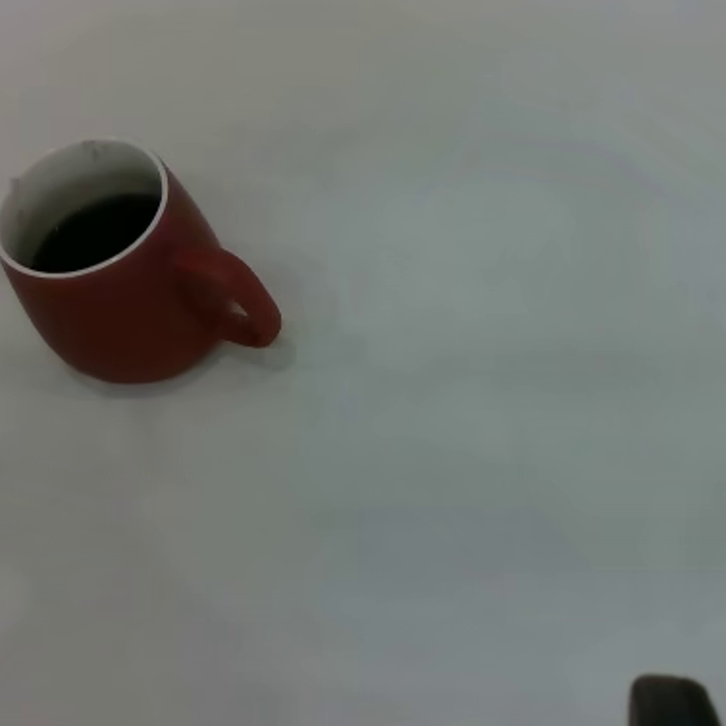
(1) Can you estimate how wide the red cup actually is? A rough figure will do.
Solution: Approximately 113 millimetres
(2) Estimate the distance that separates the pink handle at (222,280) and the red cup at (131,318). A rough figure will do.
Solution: Approximately 45 millimetres
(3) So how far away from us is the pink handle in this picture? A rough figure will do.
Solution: Approximately 516 millimetres
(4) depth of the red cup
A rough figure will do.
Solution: Approximately 522 millimetres
